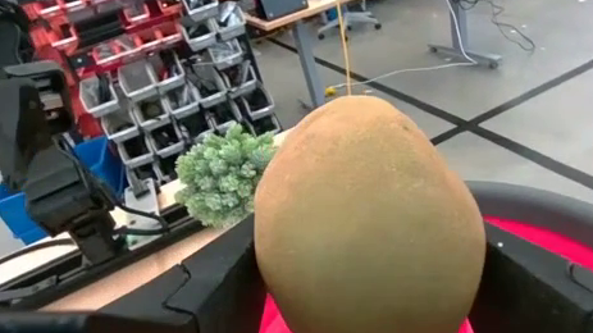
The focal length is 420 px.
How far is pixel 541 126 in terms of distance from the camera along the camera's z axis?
2.056 m

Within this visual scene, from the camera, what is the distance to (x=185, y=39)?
202.7 cm

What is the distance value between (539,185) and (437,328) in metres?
1.944

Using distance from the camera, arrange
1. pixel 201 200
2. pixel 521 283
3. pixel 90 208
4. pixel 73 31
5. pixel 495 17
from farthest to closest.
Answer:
pixel 495 17 > pixel 73 31 > pixel 90 208 > pixel 201 200 > pixel 521 283

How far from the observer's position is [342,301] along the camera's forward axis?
0.071 metres

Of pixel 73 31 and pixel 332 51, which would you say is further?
pixel 332 51

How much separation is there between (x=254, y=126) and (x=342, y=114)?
90.28 inches

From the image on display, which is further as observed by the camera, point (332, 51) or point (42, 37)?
point (332, 51)

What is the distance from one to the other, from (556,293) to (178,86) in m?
2.178

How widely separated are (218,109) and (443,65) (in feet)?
5.684

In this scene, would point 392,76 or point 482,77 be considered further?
point 392,76

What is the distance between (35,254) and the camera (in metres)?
0.676

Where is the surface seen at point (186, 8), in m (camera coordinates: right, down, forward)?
(-0.521, -0.752, 1.969)

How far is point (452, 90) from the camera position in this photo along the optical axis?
264.6 centimetres

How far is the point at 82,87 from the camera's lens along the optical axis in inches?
81.24

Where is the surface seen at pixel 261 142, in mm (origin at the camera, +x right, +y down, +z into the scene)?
(-43, -30, 530)

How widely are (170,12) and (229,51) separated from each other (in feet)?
1.077

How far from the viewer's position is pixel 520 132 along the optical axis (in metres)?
2.064

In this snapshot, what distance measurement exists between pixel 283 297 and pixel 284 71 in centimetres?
363.0

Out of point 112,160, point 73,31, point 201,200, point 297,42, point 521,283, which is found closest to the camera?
point 521,283

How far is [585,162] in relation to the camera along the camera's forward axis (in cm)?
175.2

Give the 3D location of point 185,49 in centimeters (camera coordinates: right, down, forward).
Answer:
(-55.3, -58.5, 207.6)

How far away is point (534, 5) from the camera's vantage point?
11.573 ft
